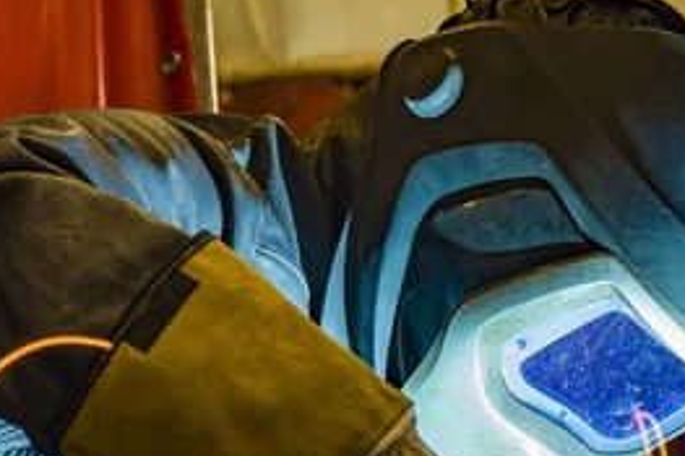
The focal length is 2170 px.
distance camera to the glove cuff = 88.3 centimetres
the surface at [92, 407] observed depth = 87.3 centimetres
distance camera to the surface at [240, 332] = 89.1 centimetres
the surface at [71, 402] z-depth = 87.4 centimetres
sensor-to-surface at [160, 452] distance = 88.0 centimetres
distance the glove cuff at pixel [230, 397] to the surface at [240, 332] = 2.8 centimetres
